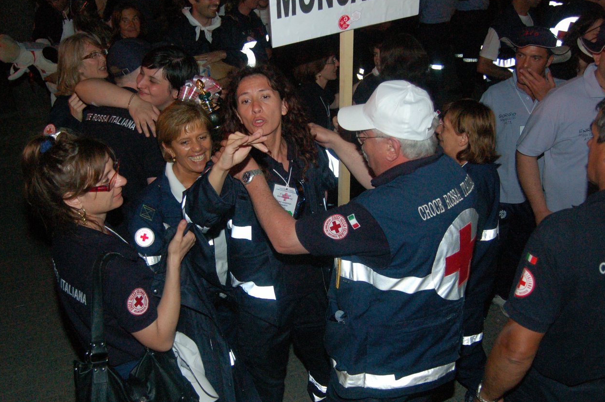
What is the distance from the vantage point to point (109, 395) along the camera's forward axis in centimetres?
213

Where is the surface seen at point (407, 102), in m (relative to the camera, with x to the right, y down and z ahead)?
(0.48, -0.45, 2.38)

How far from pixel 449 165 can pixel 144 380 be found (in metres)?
1.67

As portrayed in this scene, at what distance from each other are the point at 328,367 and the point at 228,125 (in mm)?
1637

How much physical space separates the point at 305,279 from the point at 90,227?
3.99 feet

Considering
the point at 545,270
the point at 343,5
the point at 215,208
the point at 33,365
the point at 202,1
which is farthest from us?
the point at 202,1

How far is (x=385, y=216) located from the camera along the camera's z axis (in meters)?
2.24

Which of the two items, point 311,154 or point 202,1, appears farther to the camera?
point 202,1

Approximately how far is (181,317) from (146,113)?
59.9 inches

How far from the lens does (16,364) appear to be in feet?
13.8

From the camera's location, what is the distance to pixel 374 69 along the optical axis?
4.91 meters

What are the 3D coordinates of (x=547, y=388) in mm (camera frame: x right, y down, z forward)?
(1065, 818, 2318)

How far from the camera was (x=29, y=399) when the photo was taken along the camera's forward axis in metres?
3.87

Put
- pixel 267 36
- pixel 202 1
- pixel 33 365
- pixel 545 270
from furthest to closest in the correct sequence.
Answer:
pixel 267 36, pixel 202 1, pixel 33 365, pixel 545 270

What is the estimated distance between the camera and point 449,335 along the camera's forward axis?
8.19 feet

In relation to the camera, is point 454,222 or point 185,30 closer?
point 454,222

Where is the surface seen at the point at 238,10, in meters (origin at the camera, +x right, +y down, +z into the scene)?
(-0.83, -2.46, 6.70)

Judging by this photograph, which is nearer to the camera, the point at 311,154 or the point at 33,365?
the point at 311,154

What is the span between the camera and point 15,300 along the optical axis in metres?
4.96

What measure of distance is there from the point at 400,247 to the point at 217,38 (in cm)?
461

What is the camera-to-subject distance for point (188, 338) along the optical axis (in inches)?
102

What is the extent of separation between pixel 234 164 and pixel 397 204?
789mm

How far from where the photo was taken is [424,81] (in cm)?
468
